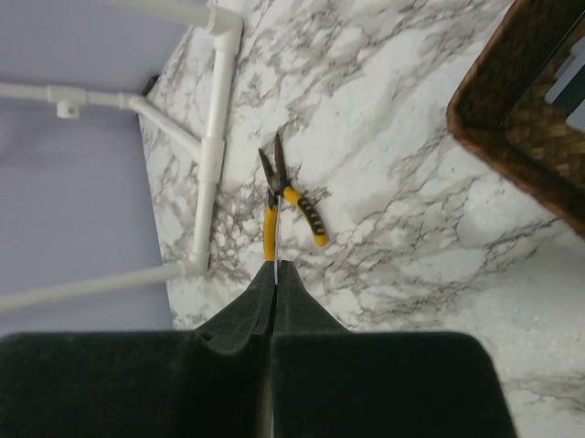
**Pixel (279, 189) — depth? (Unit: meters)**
Maybe 0.428 m.

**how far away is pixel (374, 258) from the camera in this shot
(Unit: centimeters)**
The depth is 34.7 cm.

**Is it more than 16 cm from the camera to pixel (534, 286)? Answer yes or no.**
Yes

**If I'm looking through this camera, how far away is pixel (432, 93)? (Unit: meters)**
Approximately 0.284 m.

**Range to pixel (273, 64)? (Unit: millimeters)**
I'd say 431 mm.

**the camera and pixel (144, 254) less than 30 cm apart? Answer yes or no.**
No

